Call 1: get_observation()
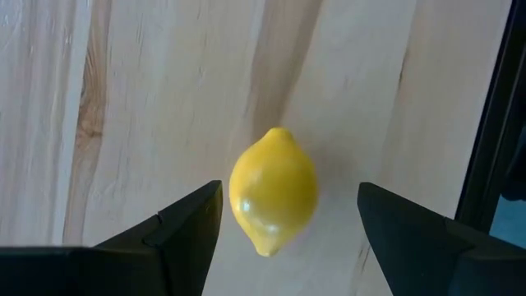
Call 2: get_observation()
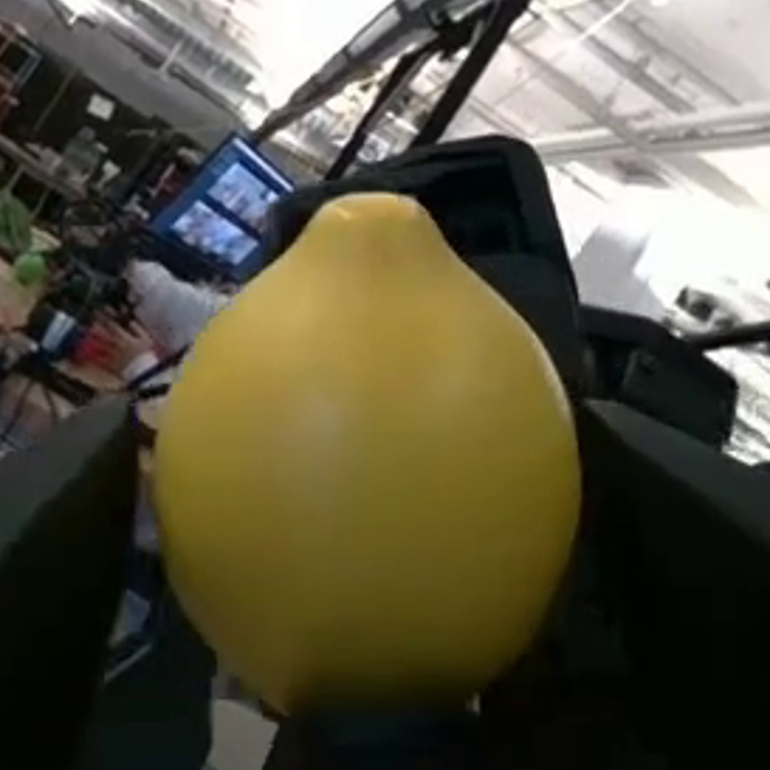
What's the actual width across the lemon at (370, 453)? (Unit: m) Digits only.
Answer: 0.045
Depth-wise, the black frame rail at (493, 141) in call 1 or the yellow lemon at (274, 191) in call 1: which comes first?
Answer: yellow lemon
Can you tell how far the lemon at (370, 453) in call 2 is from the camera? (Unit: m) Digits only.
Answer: 0.082
